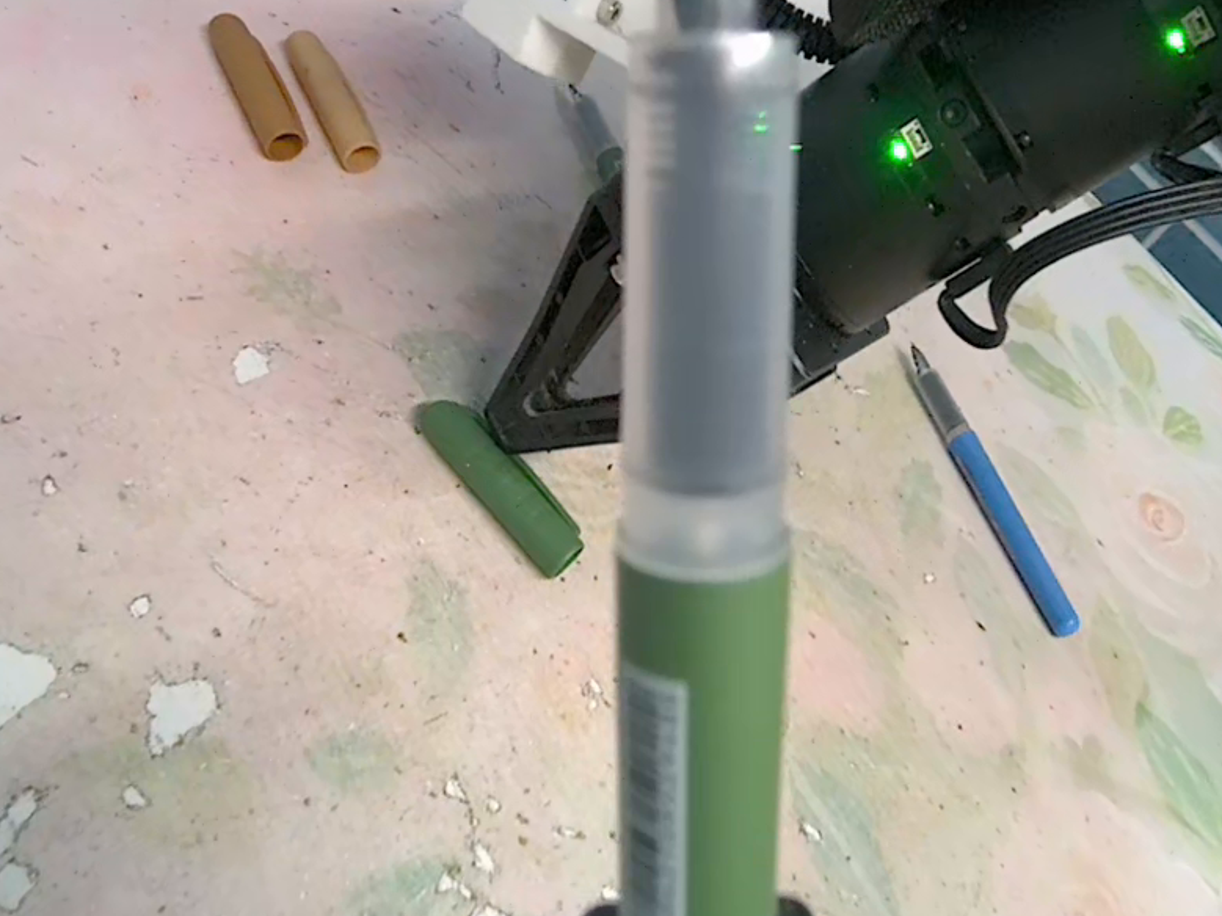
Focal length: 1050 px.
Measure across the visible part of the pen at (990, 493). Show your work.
Real size ≈ 12.3 cm
Edges: (908, 348), (1070, 633)
Apparent size = √((1070 − 908)² + (633 − 348)²) = 328 px
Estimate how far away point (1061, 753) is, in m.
0.35
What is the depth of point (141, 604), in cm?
24.4
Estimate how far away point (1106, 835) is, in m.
0.34
